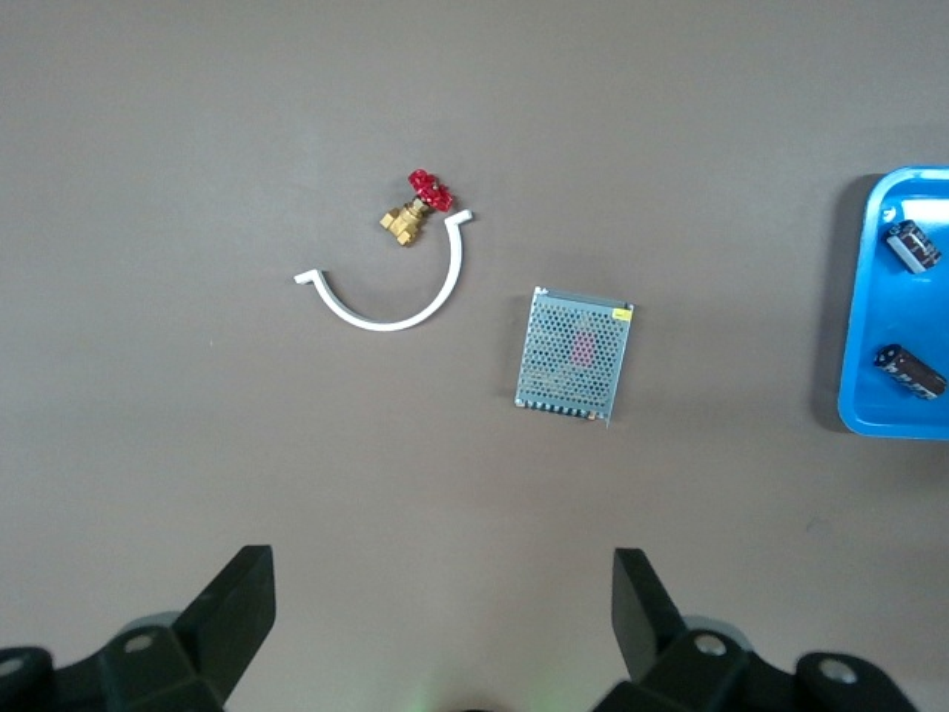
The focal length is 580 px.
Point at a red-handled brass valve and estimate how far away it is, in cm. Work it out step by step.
Pixel: (404, 221)
Edge pixels: (390, 231), (438, 182)
Size in the image = sqrt((438 - 390)^2 + (231 - 182)^2) = 69 px
True size ≈ 7.1 cm
Depth = focal length * true size / size in the image = 580 * 7.1 / 69 = 59.7 cm
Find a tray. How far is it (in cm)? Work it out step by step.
Pixel: (900, 307)
Edge pixels: (893, 172), (893, 436)
Size in the image = 436 - 172 = 264 px
True size ≈ 25.8 cm
Depth = focal length * true size / size in the image = 580 * 25.8 / 264 = 56.7 cm
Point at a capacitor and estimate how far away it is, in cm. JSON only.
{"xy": [894, 359], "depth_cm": 56.3}
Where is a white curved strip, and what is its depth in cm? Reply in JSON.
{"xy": [452, 221], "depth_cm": 58.3}
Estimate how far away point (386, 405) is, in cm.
64.9
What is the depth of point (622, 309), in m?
0.569
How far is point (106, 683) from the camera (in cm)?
9.6
